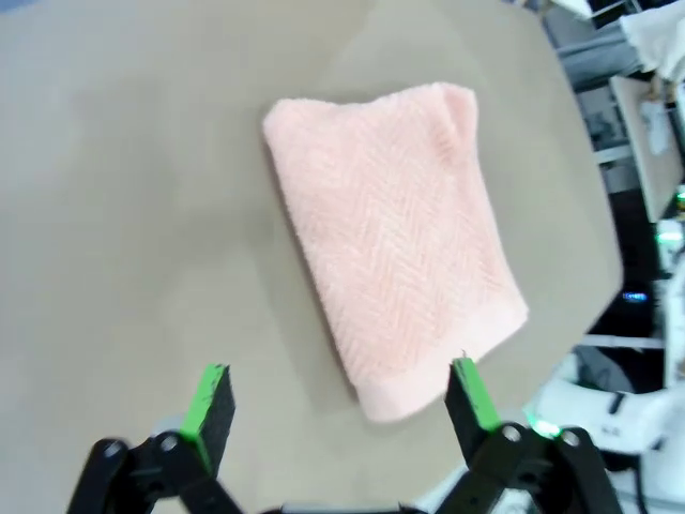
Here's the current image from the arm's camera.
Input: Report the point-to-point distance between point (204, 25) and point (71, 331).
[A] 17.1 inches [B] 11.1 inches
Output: B
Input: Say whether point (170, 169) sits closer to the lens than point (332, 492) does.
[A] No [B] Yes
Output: B
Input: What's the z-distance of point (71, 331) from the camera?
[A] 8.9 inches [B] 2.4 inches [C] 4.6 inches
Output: A
